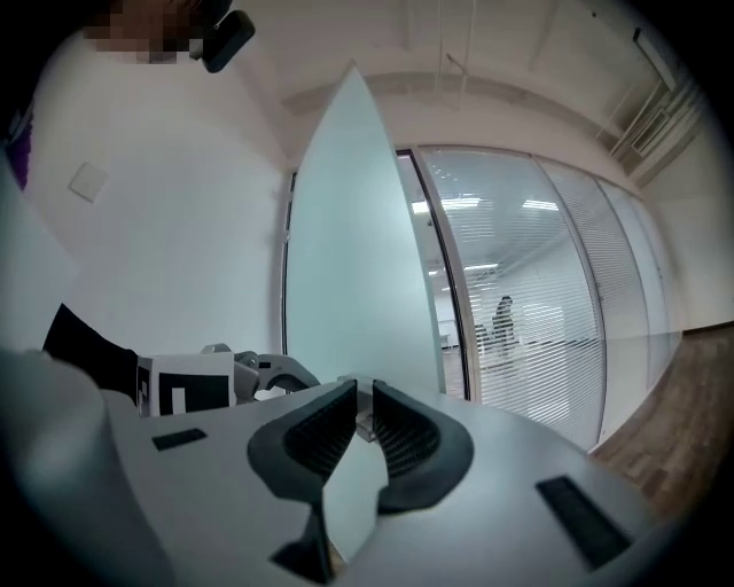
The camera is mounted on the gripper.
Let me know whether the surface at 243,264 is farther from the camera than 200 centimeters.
No
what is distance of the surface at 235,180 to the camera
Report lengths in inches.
23.3 inches or so.
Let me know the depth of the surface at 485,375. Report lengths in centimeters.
I'd say 68.4 centimeters.
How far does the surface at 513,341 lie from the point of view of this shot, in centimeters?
Roughly 70.3 centimeters from the viewpoint.
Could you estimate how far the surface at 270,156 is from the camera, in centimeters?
It's 82.8 centimeters away.
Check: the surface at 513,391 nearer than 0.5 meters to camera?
No
